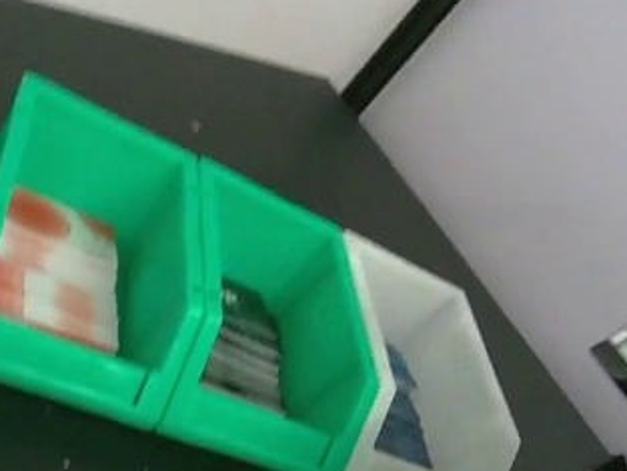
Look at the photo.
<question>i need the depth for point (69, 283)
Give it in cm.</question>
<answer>44.7 cm</answer>
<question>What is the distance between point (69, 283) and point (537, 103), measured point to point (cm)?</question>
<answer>62.5 cm</answer>
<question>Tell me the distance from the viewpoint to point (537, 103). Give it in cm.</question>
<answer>90.8 cm</answer>
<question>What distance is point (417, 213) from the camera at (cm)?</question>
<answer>88.8 cm</answer>
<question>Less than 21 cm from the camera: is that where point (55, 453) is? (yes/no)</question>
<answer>No</answer>
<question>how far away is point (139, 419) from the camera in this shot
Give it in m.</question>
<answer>0.395 m</answer>
